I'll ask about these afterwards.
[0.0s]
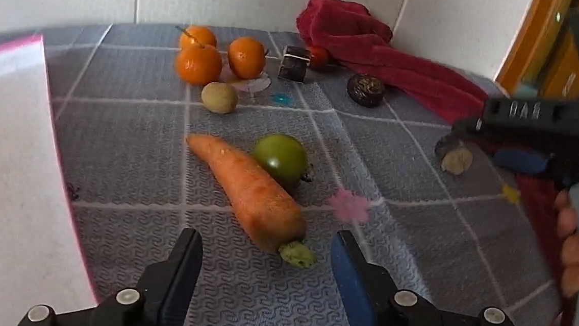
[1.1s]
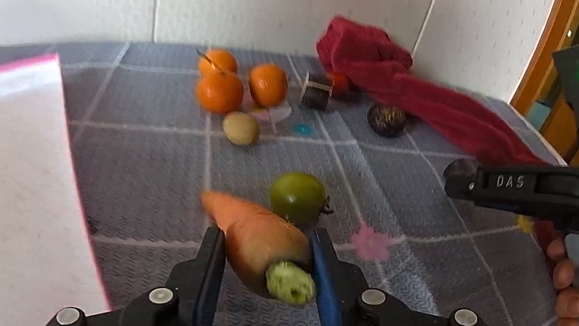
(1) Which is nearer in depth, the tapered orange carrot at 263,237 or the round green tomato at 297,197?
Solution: The tapered orange carrot.
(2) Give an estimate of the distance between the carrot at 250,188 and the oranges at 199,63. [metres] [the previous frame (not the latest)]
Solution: Approx. 0.143 m.
